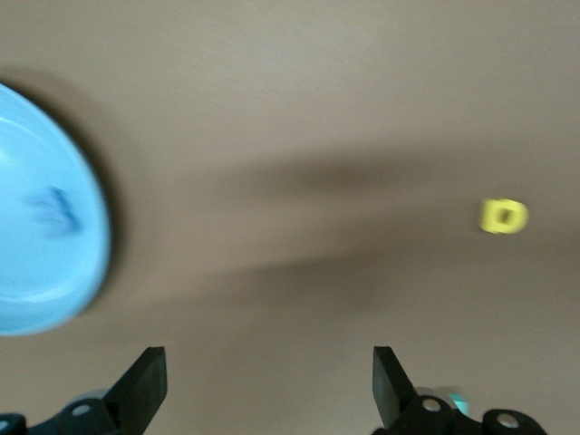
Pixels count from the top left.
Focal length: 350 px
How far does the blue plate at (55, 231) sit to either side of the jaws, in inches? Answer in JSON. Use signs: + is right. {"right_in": -6.7}
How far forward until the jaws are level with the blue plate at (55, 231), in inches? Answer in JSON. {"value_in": 4.2}
